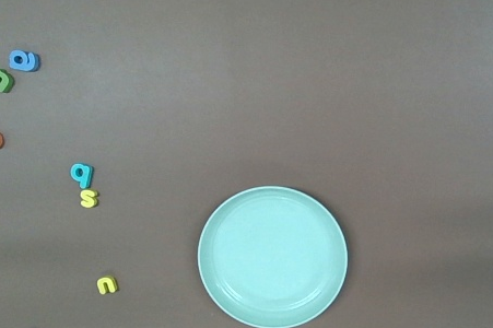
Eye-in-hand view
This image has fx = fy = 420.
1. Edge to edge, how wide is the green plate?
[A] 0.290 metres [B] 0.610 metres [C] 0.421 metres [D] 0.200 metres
[D]
